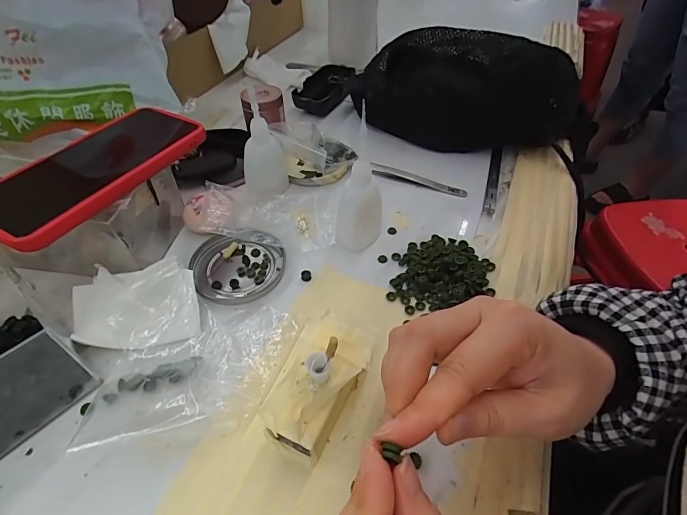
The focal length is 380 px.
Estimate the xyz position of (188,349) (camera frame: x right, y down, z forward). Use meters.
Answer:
(-0.112, 0.066, 0.272)

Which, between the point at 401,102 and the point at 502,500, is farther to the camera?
the point at 401,102

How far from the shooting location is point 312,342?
24.5 centimetres

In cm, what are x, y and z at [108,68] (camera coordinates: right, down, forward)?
(-24.7, -19.8, 39.6)

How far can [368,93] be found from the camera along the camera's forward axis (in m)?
0.43

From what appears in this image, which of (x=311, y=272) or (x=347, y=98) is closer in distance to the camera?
(x=311, y=272)

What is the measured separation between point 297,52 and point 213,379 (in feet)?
2.29

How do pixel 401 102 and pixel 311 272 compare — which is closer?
pixel 311 272

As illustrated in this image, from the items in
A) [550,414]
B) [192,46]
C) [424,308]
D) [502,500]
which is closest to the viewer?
[550,414]

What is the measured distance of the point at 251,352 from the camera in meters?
0.26

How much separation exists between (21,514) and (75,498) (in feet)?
0.09

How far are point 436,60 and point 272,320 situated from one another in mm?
335

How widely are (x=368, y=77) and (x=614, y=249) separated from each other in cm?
65.0

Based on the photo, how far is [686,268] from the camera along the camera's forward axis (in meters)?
0.74

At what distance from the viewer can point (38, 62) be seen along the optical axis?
14.63 inches

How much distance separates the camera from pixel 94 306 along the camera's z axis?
282mm

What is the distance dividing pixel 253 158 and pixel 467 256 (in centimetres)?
21.7

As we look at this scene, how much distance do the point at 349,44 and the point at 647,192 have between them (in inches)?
61.26

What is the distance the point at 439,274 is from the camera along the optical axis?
1.006 feet

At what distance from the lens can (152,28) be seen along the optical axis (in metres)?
0.43

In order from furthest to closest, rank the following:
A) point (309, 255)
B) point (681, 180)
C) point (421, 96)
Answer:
point (681, 180) > point (421, 96) > point (309, 255)

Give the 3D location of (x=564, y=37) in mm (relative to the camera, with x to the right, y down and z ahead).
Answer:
(400, -398, 686)

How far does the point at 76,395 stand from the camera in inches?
10.02
